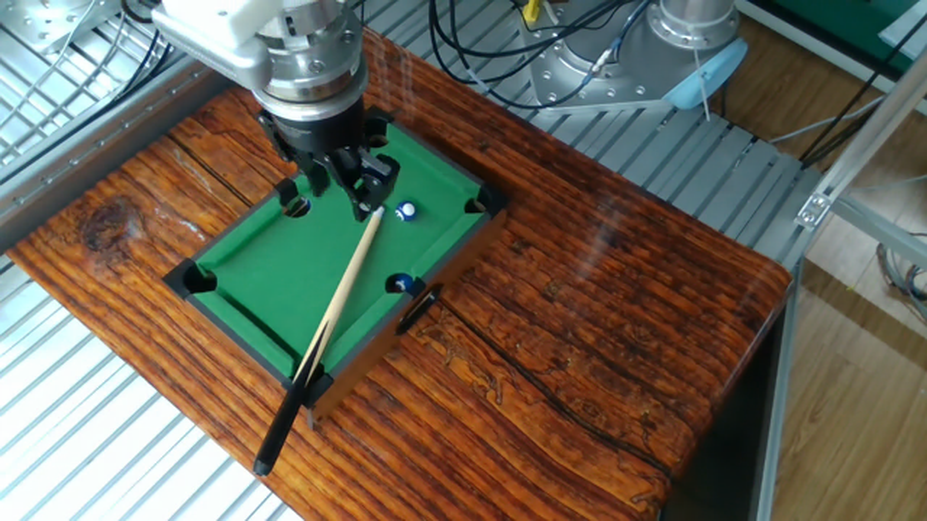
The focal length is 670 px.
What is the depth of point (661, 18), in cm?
83.3
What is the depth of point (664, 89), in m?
0.897
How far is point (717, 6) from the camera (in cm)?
77.7
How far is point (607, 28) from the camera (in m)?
0.919
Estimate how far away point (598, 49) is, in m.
0.968
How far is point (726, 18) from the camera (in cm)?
79.9
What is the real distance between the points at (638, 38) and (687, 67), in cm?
8.1
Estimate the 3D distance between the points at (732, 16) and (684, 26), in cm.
5.6
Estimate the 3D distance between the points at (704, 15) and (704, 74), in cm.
8.3
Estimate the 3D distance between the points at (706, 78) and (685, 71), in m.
0.027
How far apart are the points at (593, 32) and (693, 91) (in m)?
0.173
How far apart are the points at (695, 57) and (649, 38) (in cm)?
6.5
